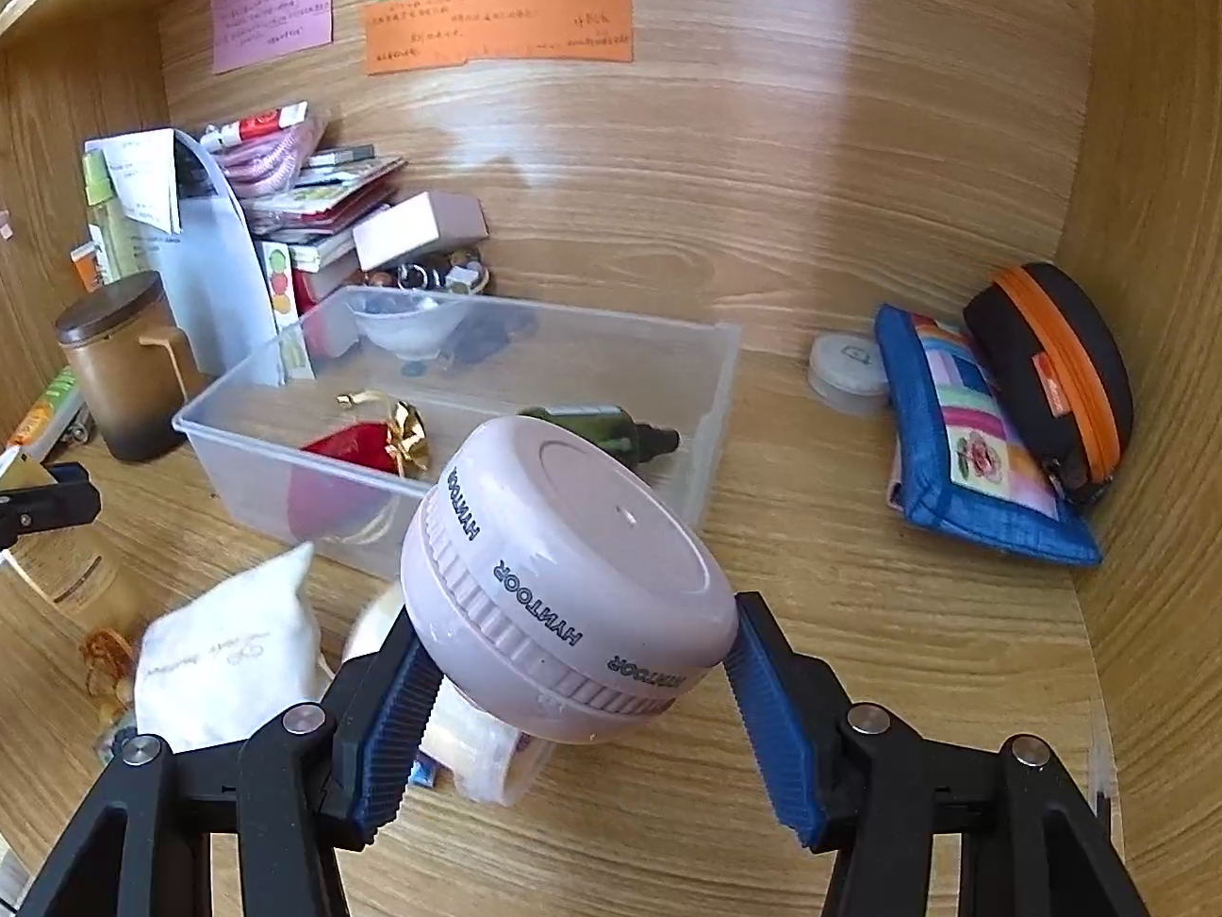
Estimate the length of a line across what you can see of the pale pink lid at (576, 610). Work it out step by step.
Physical span ≈ 5.2 cm
Edge pixels: (442, 474), (668, 705)
Span in the image = sqrt((668 - 442)^2 + (705 - 474)^2) = 323 px
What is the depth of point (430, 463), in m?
0.33
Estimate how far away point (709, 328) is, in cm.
29.3
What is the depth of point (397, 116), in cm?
37.9
